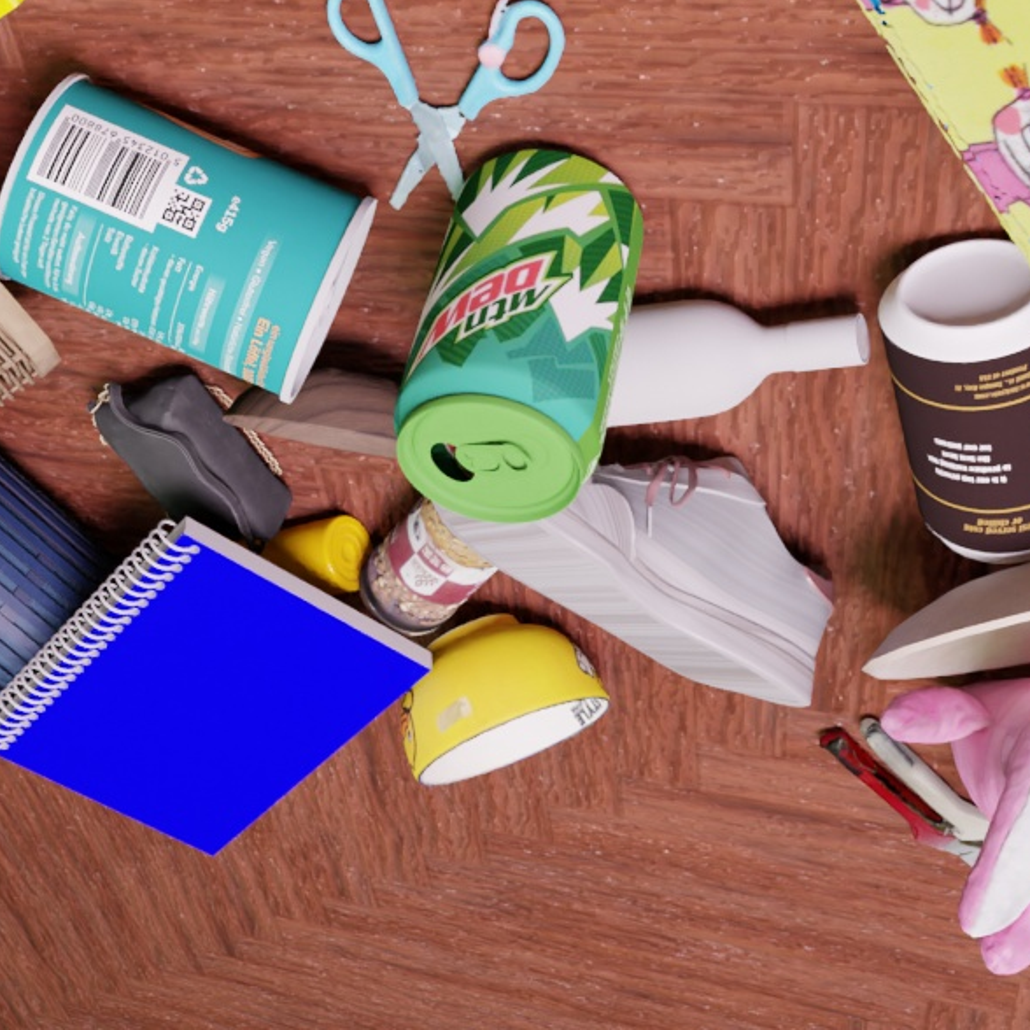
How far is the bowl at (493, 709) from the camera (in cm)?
90.5
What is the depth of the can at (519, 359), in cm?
66.1
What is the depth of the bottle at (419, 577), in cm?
85.4
